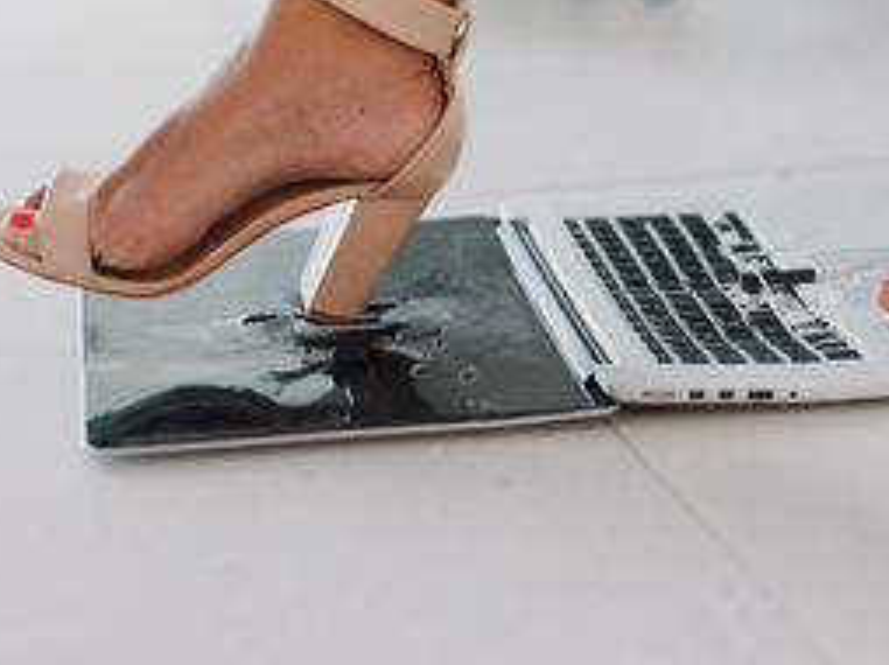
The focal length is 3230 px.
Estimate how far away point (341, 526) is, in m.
1.249
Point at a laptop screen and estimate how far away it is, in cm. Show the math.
Position in the image: (327, 369)
Edges: (85, 372), (547, 334)
Apparent span = √((547 − 85)² + (372 − 334)²) = 464 px
True span ≈ 20.0 cm
Distance = focal length × true span / apparent span = 3230 × 20.0 / 464 = 139.2 cm
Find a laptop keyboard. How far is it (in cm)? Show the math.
Position in the image: (705, 292)
Edges: (565, 222), (855, 358)
Apparent span = √((855 − 565)² + (358 − 222)²) = 320 px
True span ≈ 14.6 cm
Distance = focal length × true span / apparent span = 3230 × 14.6 / 320 = 147.4 cm
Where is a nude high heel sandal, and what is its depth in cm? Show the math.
Position in the image: (257, 218)
Edges: (96, 292), (467, 40)
Apparent span = √((467 − 96)² + (292 − 40)²) = 448 px
True span ≈ 19.0 cm
Distance = focal length × true span / apparent span = 3230 × 19.0 / 448 = 137.0 cm
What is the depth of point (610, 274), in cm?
149.1
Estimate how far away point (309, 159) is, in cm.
136.5
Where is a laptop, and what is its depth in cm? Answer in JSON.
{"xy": [547, 327], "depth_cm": 143.1}
